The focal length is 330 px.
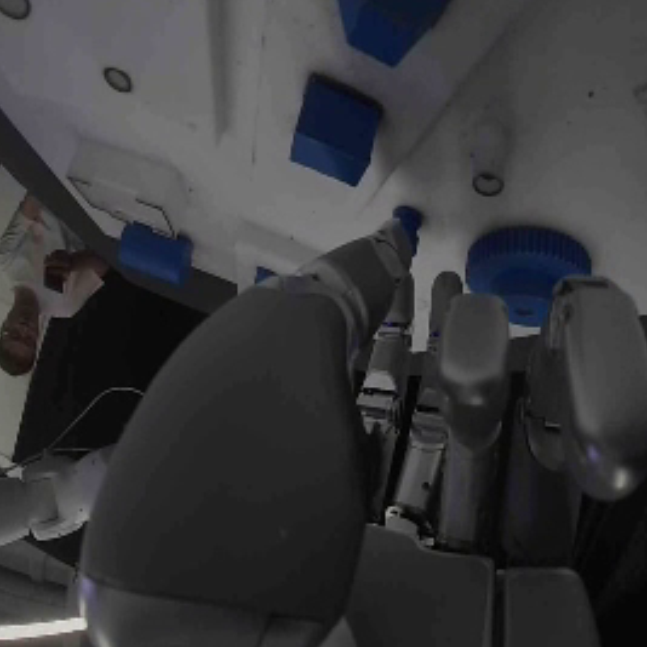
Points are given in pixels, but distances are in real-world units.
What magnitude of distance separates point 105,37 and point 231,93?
49 millimetres

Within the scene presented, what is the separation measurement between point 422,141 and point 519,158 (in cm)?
3.5

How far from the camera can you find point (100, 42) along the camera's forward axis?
0.271ft

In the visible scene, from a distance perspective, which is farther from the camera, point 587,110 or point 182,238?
point 182,238

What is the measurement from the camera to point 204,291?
45.5cm

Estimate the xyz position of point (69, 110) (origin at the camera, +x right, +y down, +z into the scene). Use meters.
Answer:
(-0.134, -0.091, 0.129)

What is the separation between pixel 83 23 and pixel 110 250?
41.0 cm

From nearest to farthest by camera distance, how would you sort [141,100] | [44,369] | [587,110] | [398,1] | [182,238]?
[398,1]
[587,110]
[141,100]
[182,238]
[44,369]

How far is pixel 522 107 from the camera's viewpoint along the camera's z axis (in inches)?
3.15

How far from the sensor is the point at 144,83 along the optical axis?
100 millimetres

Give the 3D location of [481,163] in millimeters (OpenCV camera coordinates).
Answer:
(48, -39, 89)

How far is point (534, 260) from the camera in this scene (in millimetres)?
124

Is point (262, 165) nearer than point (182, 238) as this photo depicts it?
Yes

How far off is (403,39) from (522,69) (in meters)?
0.044

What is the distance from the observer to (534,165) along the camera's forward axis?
9.7cm

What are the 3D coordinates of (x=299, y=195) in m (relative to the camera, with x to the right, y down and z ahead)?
(-0.011, -0.047, 0.146)

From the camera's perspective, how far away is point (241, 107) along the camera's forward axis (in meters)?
0.116

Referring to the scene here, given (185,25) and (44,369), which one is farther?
(44,369)

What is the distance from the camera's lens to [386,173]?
11.7 centimetres

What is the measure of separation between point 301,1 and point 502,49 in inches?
2.07

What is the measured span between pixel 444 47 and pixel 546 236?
88mm

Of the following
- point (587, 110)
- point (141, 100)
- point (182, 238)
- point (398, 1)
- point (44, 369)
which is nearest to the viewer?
point (398, 1)

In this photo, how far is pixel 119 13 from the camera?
7.2 cm
